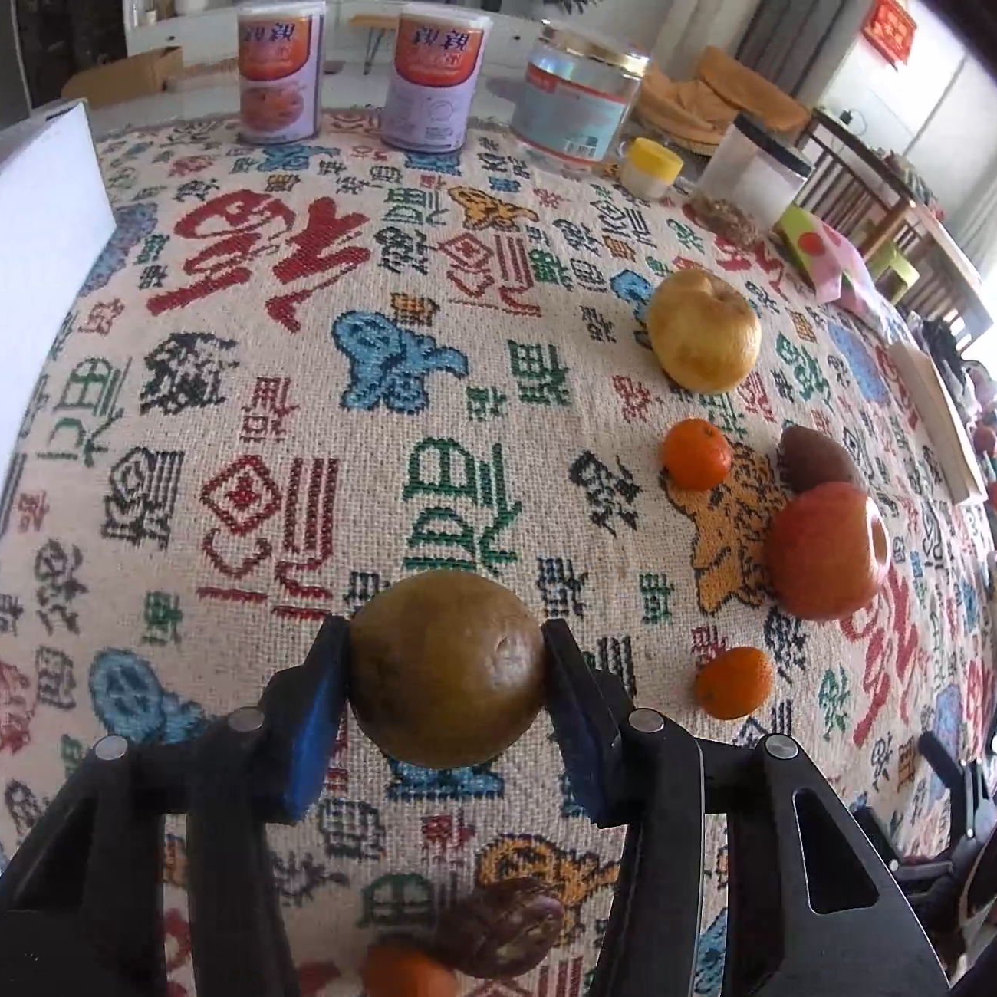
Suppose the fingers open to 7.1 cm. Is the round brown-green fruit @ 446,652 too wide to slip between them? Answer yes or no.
No

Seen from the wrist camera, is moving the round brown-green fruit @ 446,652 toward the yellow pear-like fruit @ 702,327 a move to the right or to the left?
Right

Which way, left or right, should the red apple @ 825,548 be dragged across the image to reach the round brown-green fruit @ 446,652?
Left

